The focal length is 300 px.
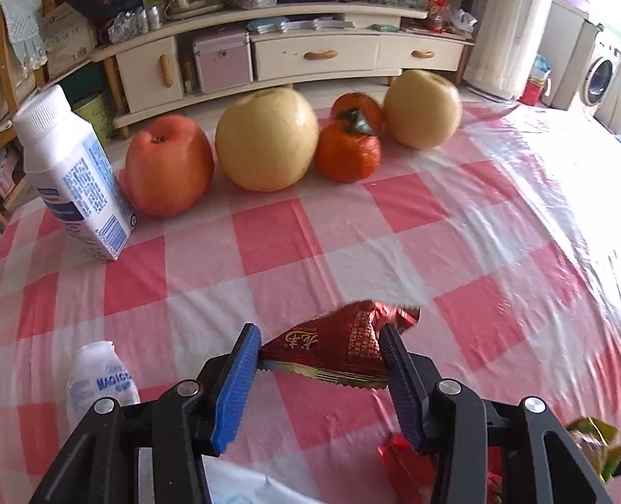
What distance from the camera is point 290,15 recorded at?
0.964 m

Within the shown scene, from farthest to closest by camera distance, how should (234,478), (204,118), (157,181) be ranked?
1. (204,118)
2. (157,181)
3. (234,478)

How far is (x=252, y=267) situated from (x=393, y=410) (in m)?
0.125

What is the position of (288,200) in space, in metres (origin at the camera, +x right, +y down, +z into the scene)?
(-0.017, -0.040, 0.230)

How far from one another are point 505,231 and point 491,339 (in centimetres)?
10.4

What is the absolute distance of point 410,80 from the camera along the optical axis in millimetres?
226

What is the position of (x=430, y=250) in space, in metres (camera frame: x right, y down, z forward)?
(0.087, -0.001, 0.204)

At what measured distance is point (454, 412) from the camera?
0.198ft

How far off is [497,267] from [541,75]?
2012 mm

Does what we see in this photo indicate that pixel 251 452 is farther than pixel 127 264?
No

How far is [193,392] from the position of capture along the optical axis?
72mm

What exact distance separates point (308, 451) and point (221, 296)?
107 millimetres

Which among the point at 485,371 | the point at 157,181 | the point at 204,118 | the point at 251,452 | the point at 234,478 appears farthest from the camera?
the point at 204,118

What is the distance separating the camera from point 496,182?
0.822 ft

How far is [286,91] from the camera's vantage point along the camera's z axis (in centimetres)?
19.1

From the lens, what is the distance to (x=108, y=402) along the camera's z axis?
0.063 m

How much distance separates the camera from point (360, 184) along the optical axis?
0.241m

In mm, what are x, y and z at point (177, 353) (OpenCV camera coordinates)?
(-81, 61, 160)

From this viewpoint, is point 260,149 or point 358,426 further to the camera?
point 260,149

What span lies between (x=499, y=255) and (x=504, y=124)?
0.829ft

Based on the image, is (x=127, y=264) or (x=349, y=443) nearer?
(x=349, y=443)

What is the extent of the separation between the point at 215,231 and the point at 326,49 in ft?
3.922

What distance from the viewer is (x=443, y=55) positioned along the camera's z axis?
1.185 meters
